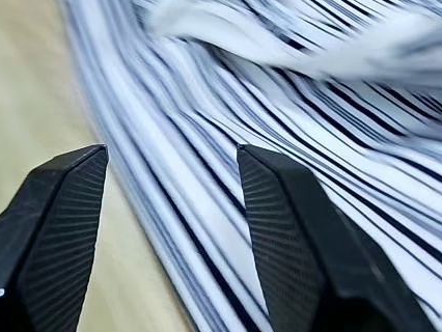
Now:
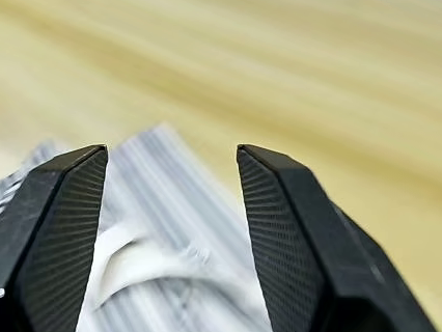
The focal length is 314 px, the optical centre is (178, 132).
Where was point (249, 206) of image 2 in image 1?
on the gripper
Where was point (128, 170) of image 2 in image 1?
[168, 103]
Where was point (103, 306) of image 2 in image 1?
hidden
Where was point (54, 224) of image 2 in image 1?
on the gripper
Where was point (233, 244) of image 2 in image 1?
hidden
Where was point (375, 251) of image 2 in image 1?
on the gripper
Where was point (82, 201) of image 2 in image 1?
on the gripper
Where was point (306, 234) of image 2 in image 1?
on the gripper
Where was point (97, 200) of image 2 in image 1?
on the gripper
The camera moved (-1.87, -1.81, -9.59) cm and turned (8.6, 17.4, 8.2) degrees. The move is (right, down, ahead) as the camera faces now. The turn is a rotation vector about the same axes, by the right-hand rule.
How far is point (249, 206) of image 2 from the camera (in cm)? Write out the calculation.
In image 1: it moves with the camera, so can't triangulate
Estimated depth: about 9.3 cm
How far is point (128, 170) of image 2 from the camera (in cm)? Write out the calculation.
In image 1: (168, 103)
Lens distortion: small
With the camera's turn undone = (168, 103) rotated by (-8.6, -17.4, -8.2) degrees = (68, 159)
Disparity in x = 68 - 128 = -60 px
Pixels from centre = 68 - 178 = -110 px
Depth = (focal length * move right - pixels from centre * move ahead) / disparity = (314 * (-1.87) - (-110) * (-9.59)) / (-60) = (-587.18 - 1054.9) / (-60) = -1642.08 / (-60) = 27.4 cm
